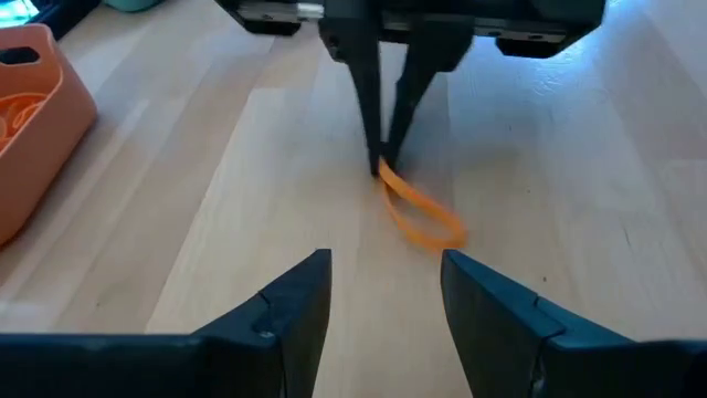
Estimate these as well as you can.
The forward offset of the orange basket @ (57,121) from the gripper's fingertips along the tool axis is 5.0 inches.
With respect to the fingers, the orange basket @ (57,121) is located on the left.
